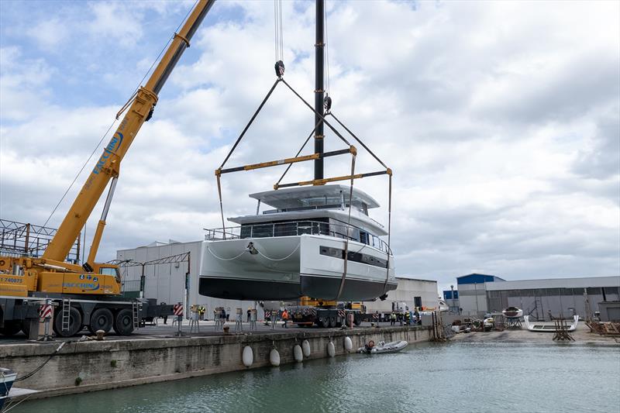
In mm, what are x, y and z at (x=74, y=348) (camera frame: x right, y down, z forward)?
(-5122, 3079, 9750)

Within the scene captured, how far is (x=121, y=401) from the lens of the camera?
9648 millimetres

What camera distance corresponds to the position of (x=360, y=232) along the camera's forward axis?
684 inches

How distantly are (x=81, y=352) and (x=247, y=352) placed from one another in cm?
547

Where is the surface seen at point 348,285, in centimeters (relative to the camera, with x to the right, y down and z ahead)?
(136, 280, 1590)

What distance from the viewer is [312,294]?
1411 centimetres

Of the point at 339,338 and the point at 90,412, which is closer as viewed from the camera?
the point at 90,412

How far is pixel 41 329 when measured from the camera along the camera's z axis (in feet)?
37.5

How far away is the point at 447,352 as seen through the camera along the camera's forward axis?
24.3 meters

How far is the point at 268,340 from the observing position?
15414 mm

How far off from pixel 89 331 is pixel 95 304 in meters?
1.11

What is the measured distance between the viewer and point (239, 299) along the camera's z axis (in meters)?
17.7

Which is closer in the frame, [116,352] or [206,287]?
[116,352]

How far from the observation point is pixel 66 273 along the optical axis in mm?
12219

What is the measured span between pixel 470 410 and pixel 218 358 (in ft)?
22.9

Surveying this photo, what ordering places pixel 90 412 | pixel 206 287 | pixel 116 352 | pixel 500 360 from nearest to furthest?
pixel 90 412, pixel 116 352, pixel 206 287, pixel 500 360

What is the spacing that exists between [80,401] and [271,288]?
851cm

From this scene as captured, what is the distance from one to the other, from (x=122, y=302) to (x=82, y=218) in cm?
274

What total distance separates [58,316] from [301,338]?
28.3 feet

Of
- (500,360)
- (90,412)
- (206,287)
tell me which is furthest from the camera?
(500,360)

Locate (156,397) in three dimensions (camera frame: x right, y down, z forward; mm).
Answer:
(-3493, 4351, 10250)

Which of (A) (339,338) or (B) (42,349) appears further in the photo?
(A) (339,338)

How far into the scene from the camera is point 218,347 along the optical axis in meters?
13.3
